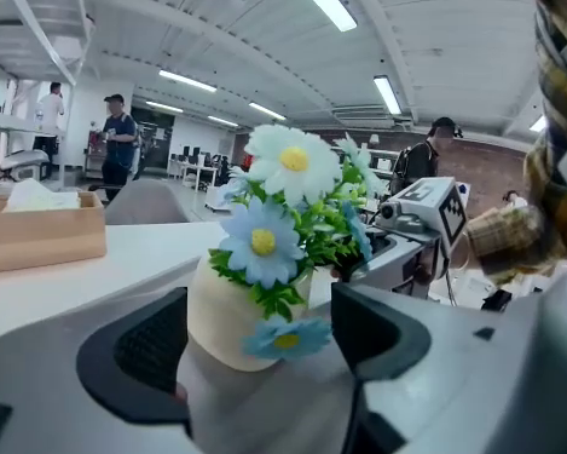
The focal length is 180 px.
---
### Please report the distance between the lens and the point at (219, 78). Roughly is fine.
~3.4 meters.

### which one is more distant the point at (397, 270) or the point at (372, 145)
The point at (372, 145).

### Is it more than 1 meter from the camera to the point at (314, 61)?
Yes.

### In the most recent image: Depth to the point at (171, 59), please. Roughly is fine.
~2.5 meters.

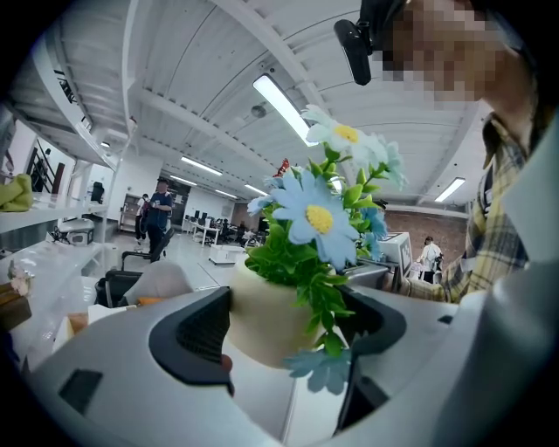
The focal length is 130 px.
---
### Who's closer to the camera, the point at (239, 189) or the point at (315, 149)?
The point at (315, 149).

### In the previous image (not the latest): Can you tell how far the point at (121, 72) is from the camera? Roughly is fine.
~2.6 meters.

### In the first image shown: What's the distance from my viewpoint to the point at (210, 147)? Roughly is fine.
~4.5 meters.

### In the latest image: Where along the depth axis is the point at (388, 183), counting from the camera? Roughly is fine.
~2.9 meters.

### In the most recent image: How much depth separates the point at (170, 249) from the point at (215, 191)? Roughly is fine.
~1.8 meters.

